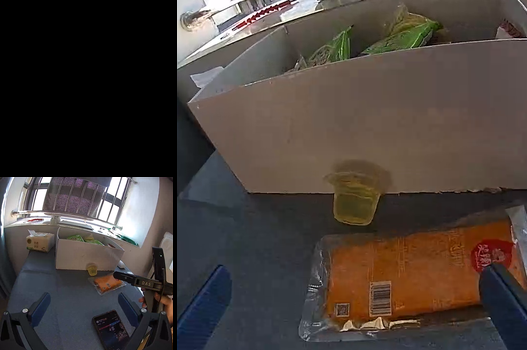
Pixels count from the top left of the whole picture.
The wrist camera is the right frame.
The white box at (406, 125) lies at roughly 7.7 in from the camera.
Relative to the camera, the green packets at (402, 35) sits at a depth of 10.6 in.
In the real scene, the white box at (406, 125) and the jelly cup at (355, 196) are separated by 2.6 in, point to point.
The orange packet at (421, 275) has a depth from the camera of 6.8 in.
